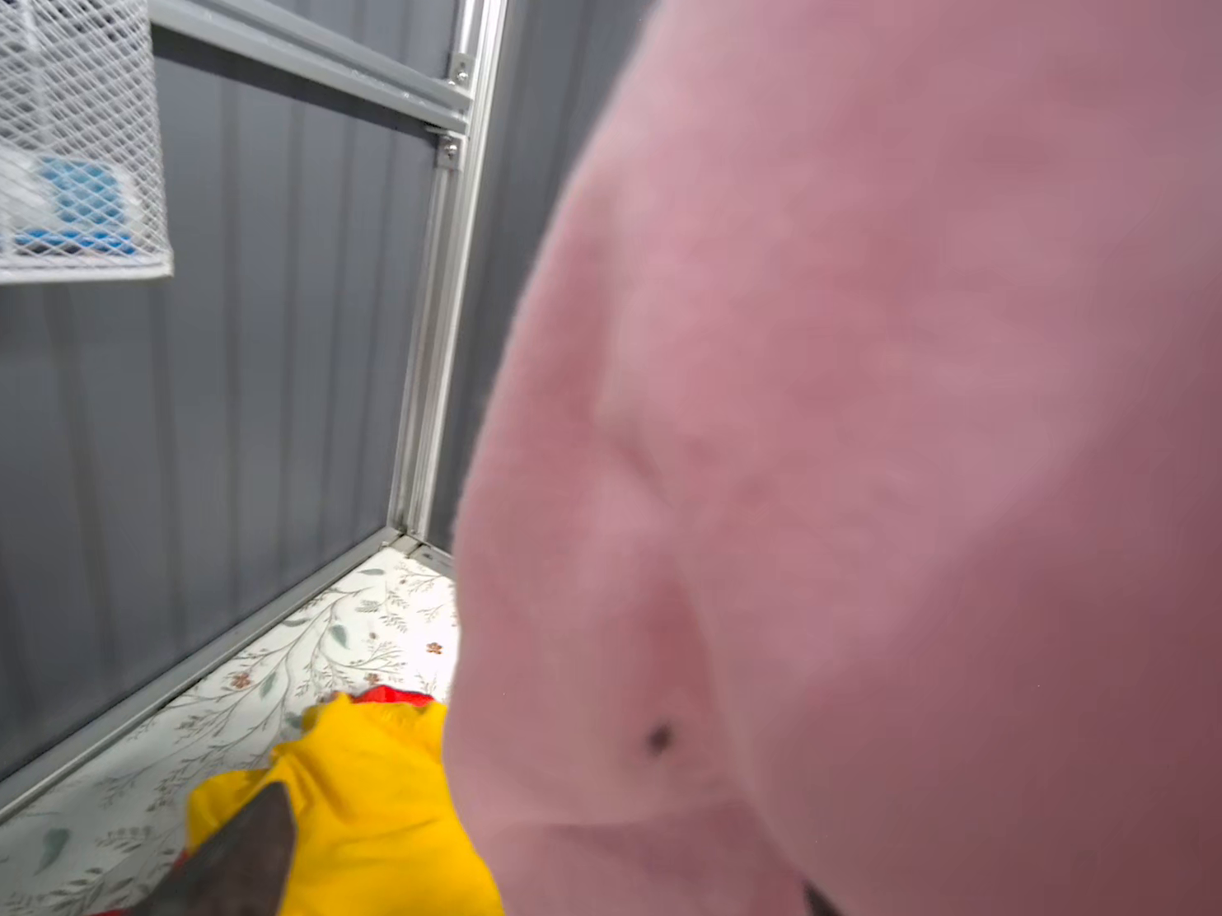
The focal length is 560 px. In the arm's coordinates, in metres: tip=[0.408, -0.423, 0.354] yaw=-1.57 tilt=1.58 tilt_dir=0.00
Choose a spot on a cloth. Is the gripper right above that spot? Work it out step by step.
Cloth: pixel (391, 914)
Going straight down, the gripper lands: below the picture
Offset right in the picture ≈ -0.027 m
Offset up in the picture ≈ 0.082 m
Picture right, in the arm's axes = (cos(yaw), sin(yaw)) = (cos(-1.57), sin(-1.57)) = (0.001, -1.000)
Picture up, in the arm's axes = (-sin(yaw), cos(yaw)) = (1.000, 0.001)
Move = offset right × picture right + offset up × picture up = -0.027 × (0.001, -1.000) + 0.082 × (1.000, 0.001) = (0.082, 0.027) m
Target = tip + move = (0.408, -0.423) + (0.082, 0.027) = (0.490, -0.396) m
Distance to move = √(0.082² + 0.027²) = 0.086 m
Lined up (within 0.02 m)? 0.086 ≥ 0.02, so no
